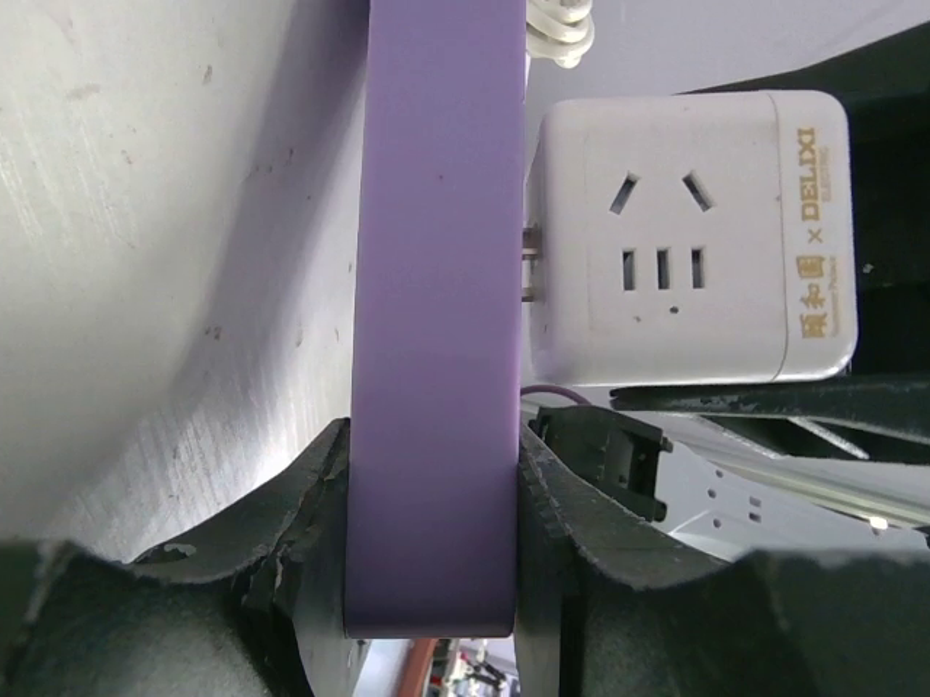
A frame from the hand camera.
If the photo is rotated 180 degrees, on which side of the cube seen at 688,241 does the purple power strip appear, right or left? Answer: right
Seen from in front of a backlit sign showing this photo, does the purple power strip appear to the left or right of the cube seen at 688,241? Answer: left
